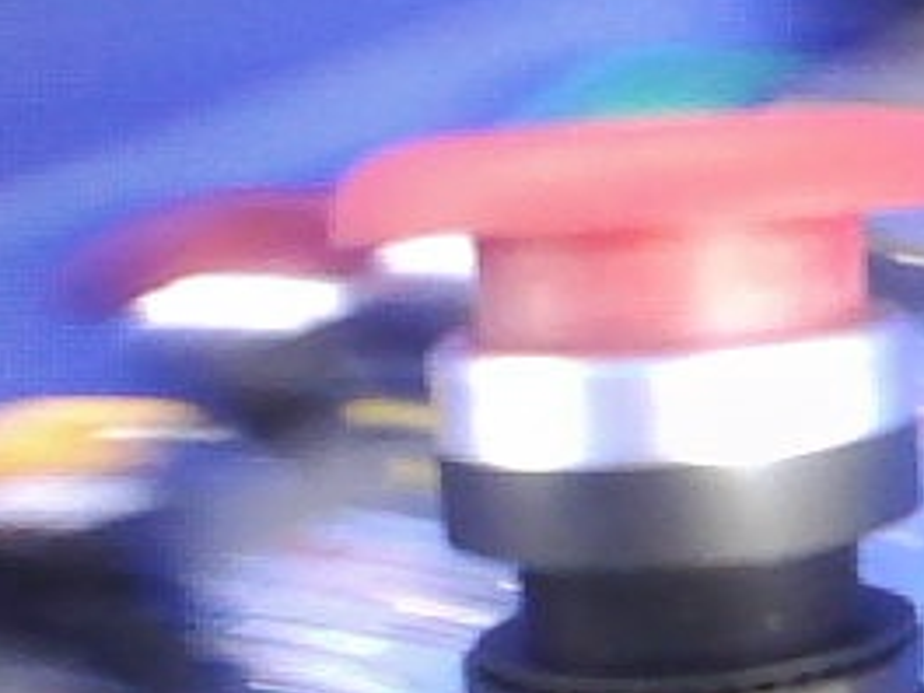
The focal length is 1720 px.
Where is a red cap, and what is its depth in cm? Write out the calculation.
Pixel: (635, 229)
Opposite edges: (656, 116), (673, 343)
Apparent span = sqrt((673 - 656)^2 + (343 - 116)^2) = 228 px
Real span ≈ 1.3 cm
Depth = focal length * real span / apparent span = 1720 * 1.3 / 228 = 9.8 cm
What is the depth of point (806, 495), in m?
0.100
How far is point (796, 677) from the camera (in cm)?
10.2
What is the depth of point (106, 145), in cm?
29.2
